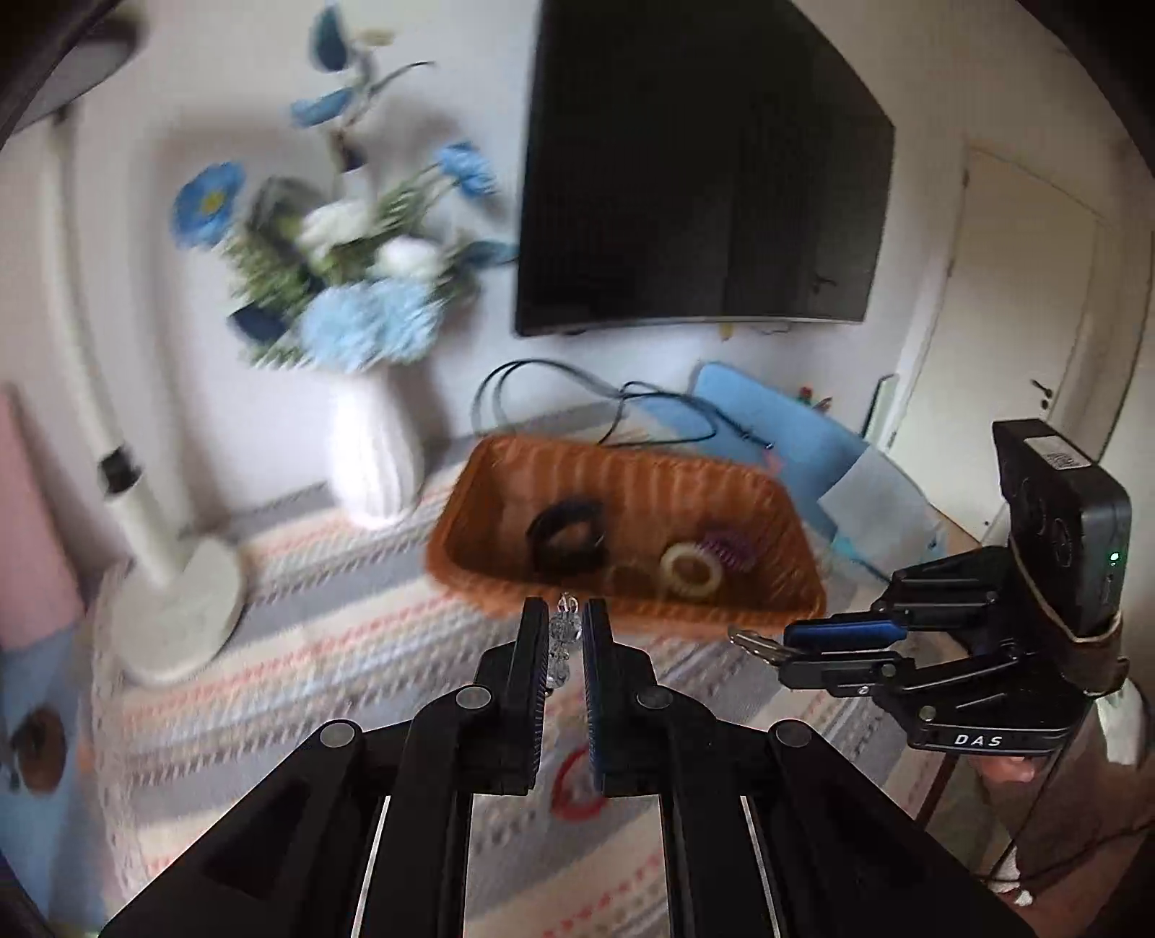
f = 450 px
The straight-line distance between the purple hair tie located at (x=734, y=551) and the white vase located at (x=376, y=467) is 12.4 in.
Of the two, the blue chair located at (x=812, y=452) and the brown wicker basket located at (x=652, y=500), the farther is the blue chair.
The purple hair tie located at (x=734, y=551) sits 14.6 in from the camera.
